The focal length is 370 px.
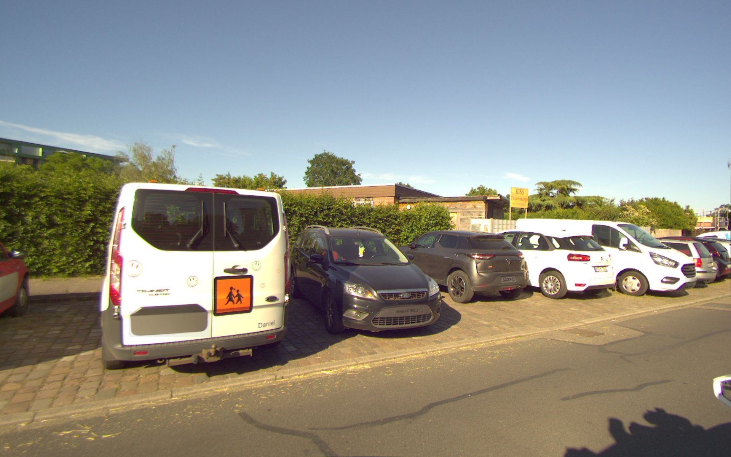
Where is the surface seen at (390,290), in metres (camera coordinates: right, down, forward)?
(0.30, 0.79, 5.19)

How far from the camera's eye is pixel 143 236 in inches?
141

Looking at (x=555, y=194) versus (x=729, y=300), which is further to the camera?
(x=555, y=194)

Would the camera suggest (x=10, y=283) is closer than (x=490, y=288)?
Yes

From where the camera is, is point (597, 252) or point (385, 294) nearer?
point (385, 294)

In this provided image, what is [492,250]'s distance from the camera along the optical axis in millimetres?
8104

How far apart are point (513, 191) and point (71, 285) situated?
16470mm

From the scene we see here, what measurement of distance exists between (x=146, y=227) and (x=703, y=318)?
9.65 m

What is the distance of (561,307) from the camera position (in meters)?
8.03

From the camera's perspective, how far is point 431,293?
5.94 metres

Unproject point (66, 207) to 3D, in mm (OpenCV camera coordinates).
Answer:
(-7210, -539, 8968)

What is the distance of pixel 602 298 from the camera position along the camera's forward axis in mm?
9300

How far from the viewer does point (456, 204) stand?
18022mm

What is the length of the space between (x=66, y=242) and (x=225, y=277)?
7.90 meters

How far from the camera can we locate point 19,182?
8.66m

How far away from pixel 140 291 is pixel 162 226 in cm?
61

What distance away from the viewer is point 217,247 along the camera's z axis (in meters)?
3.81

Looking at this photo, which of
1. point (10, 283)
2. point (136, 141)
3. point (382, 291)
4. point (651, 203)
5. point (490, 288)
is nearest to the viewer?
point (382, 291)

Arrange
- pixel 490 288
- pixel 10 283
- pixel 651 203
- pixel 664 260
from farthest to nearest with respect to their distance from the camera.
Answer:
pixel 651 203 → pixel 664 260 → pixel 490 288 → pixel 10 283

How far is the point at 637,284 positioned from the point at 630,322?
3.79m

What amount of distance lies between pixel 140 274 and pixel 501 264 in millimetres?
6768

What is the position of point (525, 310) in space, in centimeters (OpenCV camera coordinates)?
(326, 157, 775)

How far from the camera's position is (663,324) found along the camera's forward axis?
22.4 feet
